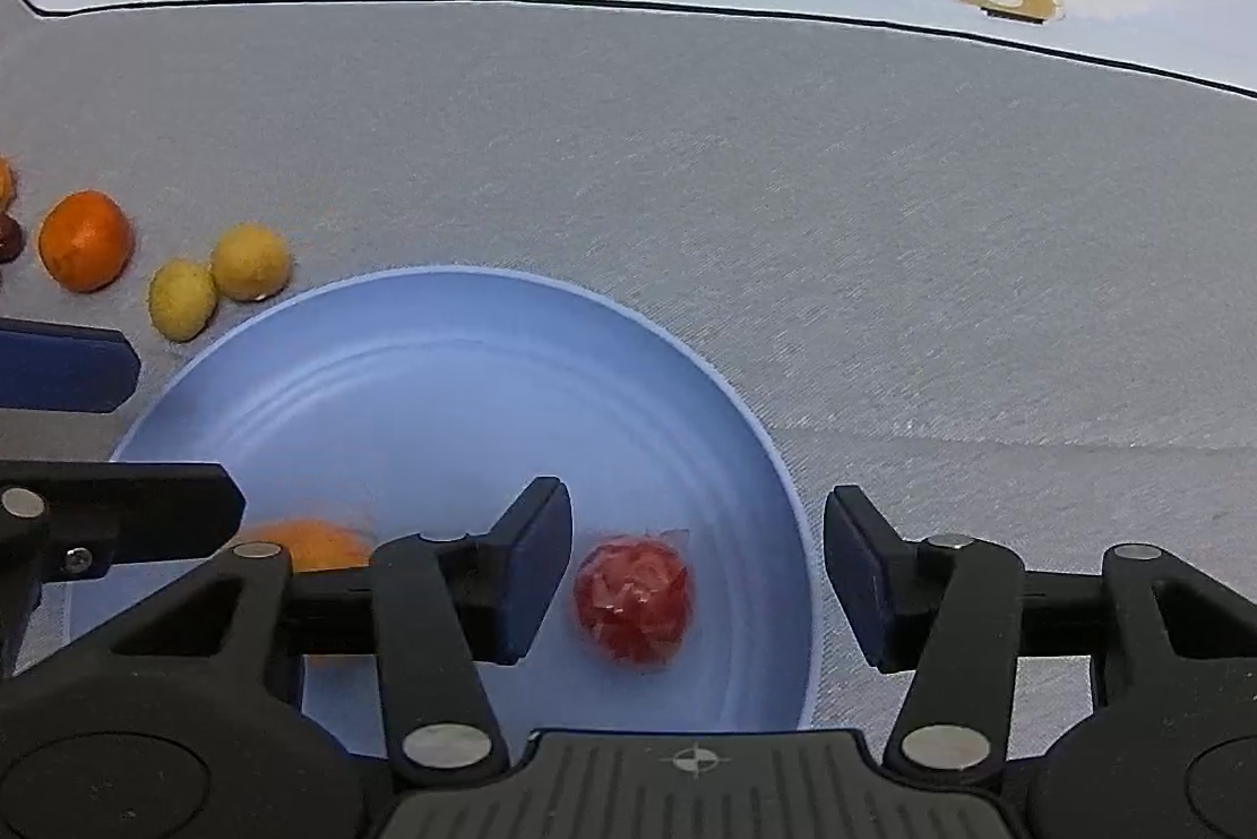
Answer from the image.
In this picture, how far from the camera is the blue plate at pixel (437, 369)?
24.7 centimetres.
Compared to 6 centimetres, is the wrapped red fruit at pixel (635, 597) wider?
No.
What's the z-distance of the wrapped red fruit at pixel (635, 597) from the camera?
19.1 centimetres.
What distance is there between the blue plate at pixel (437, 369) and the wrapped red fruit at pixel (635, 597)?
9.7 centimetres.
